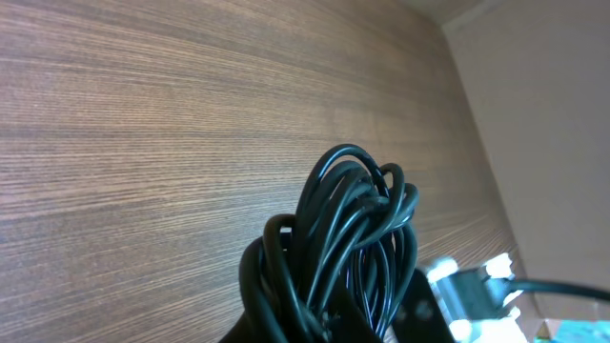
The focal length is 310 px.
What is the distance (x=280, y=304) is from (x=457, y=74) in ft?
2.940

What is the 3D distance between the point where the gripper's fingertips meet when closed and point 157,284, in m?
0.176

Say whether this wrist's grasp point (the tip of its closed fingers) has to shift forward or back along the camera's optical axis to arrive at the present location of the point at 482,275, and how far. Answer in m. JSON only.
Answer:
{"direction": "forward", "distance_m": 0.054}

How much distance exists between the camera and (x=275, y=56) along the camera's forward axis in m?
0.376

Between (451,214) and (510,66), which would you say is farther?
(510,66)

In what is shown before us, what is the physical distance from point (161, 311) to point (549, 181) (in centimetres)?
82.2

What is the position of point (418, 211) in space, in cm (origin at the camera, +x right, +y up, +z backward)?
(18.1, -6.3, -49.2)

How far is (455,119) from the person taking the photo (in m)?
0.713

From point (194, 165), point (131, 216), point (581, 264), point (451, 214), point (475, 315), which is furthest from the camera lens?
point (581, 264)

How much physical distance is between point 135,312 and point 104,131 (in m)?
0.134

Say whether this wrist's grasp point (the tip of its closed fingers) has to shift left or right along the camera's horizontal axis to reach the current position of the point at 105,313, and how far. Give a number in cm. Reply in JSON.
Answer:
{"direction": "left", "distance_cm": 13.1}

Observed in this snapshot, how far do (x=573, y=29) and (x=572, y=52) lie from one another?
0.049 metres

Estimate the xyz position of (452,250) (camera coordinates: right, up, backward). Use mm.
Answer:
(253, -134, -530)

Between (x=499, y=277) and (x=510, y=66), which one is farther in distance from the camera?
(x=510, y=66)

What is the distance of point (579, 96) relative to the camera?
0.653 meters

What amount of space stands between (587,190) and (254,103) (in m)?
0.744

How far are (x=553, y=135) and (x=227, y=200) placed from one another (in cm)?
75.8

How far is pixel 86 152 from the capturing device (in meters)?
0.219

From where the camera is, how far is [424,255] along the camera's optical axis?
46.9 cm

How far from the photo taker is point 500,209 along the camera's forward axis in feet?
2.450

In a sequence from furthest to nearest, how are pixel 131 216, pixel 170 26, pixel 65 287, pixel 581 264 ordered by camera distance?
1. pixel 581 264
2. pixel 170 26
3. pixel 131 216
4. pixel 65 287

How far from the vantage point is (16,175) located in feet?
0.629

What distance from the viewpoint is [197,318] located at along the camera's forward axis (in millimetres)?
237

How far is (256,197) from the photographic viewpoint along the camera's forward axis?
0.303 meters

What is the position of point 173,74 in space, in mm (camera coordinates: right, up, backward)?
(-120, 89, -281)

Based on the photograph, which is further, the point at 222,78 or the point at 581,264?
the point at 581,264

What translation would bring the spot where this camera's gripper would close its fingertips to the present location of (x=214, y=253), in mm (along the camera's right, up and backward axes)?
(-75, -35, -165)
